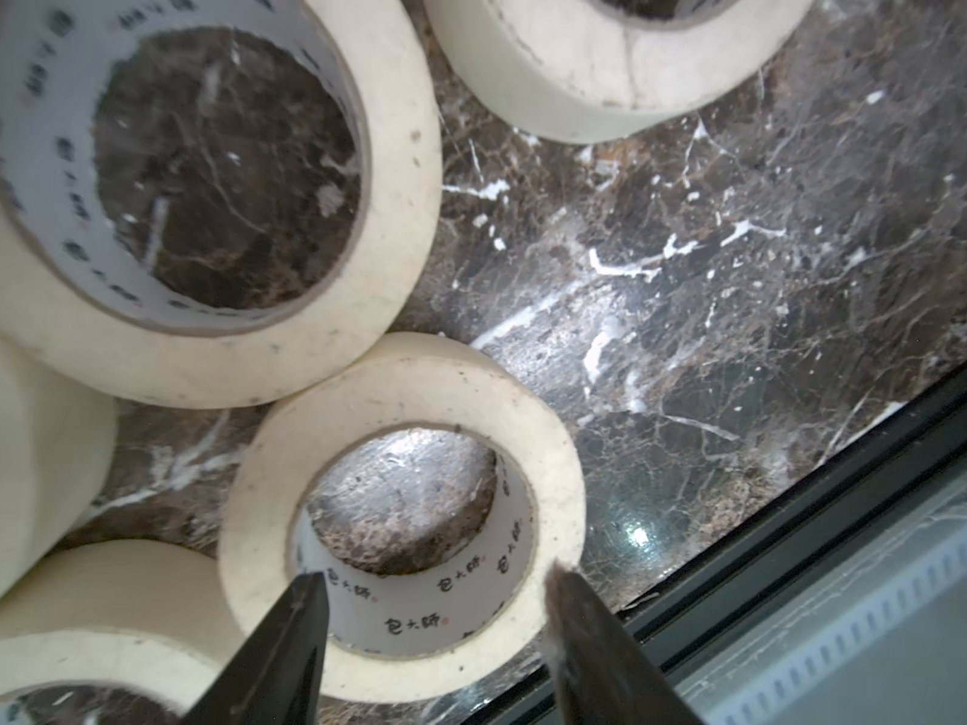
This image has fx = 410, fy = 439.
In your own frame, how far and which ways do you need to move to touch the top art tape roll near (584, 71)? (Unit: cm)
3.8 to the right, 10.3 up, 6.2 forward
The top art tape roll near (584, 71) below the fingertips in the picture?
no
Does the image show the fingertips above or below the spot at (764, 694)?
above
